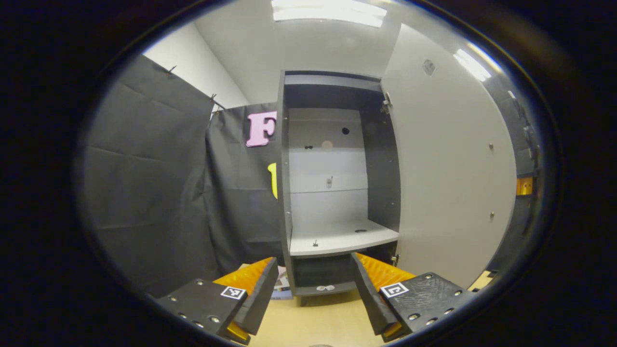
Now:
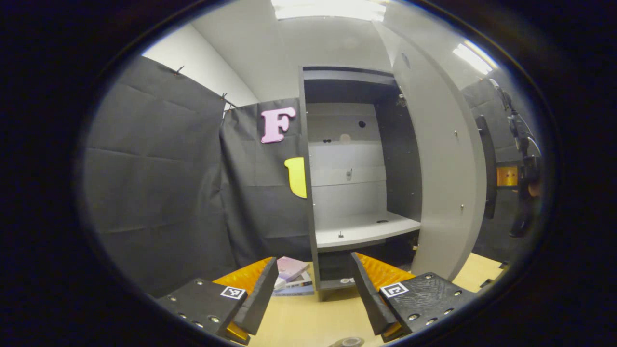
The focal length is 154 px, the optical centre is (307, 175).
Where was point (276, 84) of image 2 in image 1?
[268, 86]
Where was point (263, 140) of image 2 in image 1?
[248, 143]
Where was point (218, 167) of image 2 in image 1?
[202, 169]
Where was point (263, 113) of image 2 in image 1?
[250, 116]
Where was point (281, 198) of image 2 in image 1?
[263, 202]
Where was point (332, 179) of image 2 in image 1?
[311, 186]
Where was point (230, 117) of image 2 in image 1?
[217, 119]
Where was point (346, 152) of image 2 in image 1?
[327, 159]
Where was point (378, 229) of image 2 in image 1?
[355, 239]
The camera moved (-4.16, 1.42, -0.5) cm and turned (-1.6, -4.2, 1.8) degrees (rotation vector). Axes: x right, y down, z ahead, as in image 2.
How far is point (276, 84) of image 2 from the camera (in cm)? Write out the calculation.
In image 1: (268, 86)
Lens distortion: too large to triangulate
Depth by eye ≈ 237.0 cm
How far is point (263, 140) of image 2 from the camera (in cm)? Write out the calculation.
In image 1: (248, 143)
Lens distortion: too large to triangulate
Depth by eye ≈ 111.2 cm
